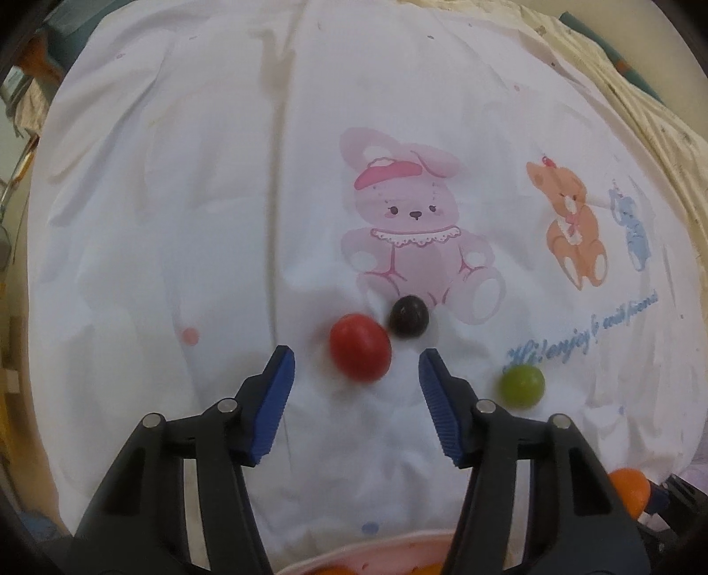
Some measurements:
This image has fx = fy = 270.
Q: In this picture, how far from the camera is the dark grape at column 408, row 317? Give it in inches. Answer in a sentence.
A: The dark grape at column 408, row 317 sits 6.1 inches from the camera.
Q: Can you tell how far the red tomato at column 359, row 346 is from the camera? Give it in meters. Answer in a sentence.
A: The z-distance from the camera to the red tomato at column 359, row 346 is 0.131 meters.
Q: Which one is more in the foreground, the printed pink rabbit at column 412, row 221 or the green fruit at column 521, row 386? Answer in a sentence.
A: Between the green fruit at column 521, row 386 and the printed pink rabbit at column 412, row 221, the nearer to the camera turns out to be the green fruit.
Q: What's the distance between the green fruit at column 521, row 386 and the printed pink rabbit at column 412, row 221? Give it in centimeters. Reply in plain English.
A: Straight-line distance, the green fruit at column 521, row 386 to the printed pink rabbit at column 412, row 221: 13.0 centimeters.
